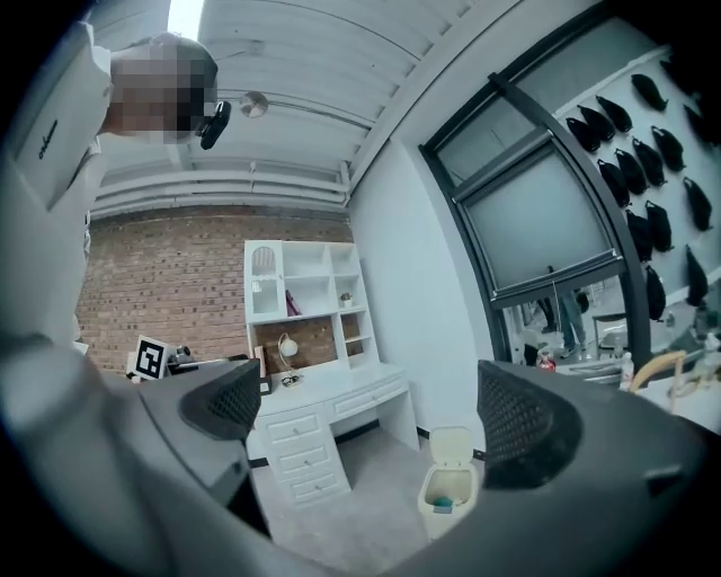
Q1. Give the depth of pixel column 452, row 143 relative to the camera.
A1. Roughly 1.23 m.

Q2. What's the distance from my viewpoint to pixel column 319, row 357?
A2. Pixel column 319, row 357 sits about 1.51 m away.

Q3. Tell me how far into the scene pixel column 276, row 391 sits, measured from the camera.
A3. It's about 0.97 m away.

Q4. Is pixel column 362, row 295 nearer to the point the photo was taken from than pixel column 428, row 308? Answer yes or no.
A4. no

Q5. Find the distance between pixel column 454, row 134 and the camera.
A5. Approximately 1.16 m.

